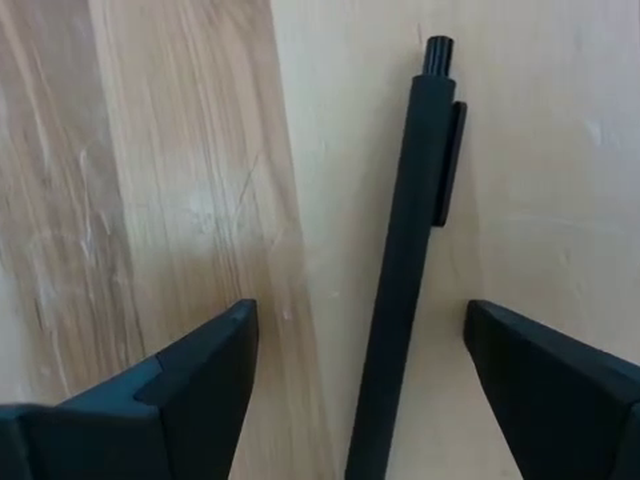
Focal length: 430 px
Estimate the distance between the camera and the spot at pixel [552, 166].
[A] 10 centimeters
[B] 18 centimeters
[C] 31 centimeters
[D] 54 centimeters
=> [A]
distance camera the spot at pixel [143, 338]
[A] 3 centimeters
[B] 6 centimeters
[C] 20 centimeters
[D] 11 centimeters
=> [D]
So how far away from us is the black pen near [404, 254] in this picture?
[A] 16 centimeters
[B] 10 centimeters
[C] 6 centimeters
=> [B]
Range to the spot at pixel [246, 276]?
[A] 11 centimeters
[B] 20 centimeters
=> [A]
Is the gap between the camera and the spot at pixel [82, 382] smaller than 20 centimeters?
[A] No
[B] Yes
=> [B]
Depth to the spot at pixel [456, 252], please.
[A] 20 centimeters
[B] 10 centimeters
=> [B]
